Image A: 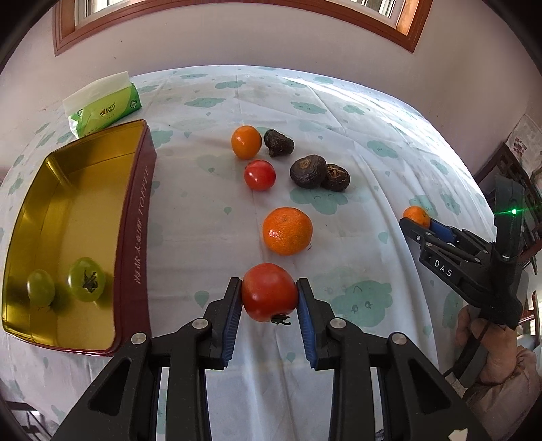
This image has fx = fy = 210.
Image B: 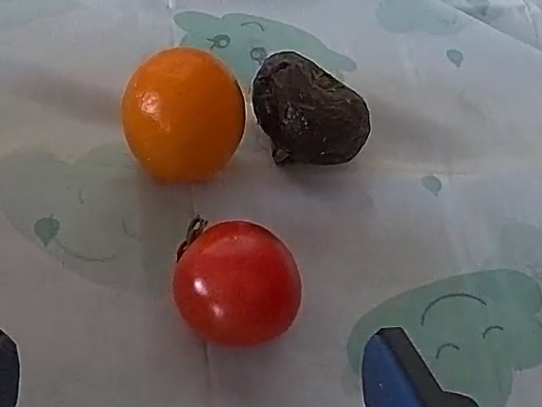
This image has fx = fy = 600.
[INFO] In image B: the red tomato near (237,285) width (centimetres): 3.1
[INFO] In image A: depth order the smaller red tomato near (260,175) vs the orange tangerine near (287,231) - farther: smaller red tomato
